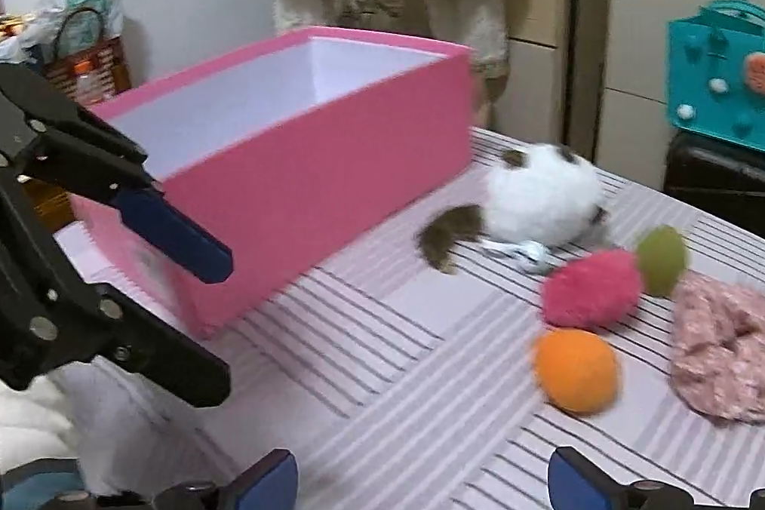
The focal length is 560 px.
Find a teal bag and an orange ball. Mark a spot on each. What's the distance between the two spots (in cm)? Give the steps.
Teal bag: at (757, 84), depth: about 68.7 cm
Orange ball: at (572, 364), depth: about 26.4 cm
Difference in the image plane: about 60.0 cm
Depth difference = 68.7 - 26.4 = 42.3 cm
Straight-line distance = sqrt(difference in the image plane^2 + depth difference^2) = sqrt(60.0^2 + 42.3^2) = 73.4 cm
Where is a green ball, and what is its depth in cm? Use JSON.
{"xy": [661, 251], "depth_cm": 32.3}
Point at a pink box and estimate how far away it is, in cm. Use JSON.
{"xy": [292, 142], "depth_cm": 31.1}
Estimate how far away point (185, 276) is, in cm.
29.6
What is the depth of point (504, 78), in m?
1.323
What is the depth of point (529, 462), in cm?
25.7
